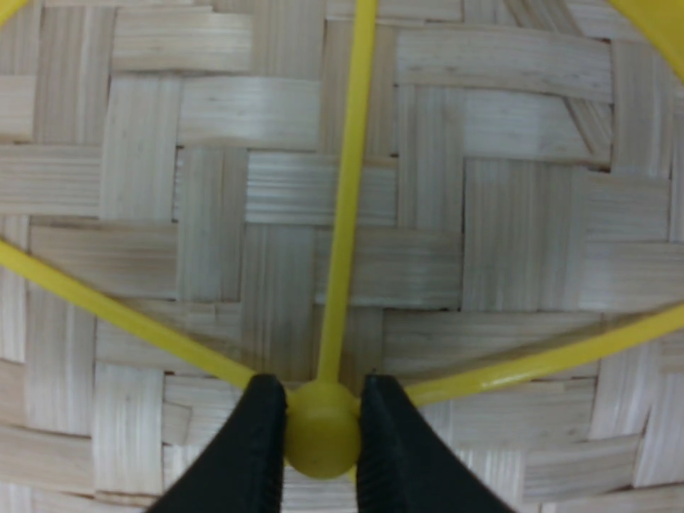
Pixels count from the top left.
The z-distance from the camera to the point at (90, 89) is 132 mm.
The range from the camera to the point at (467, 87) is 132 mm.
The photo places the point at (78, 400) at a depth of 135 mm.
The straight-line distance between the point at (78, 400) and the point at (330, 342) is 56 mm.
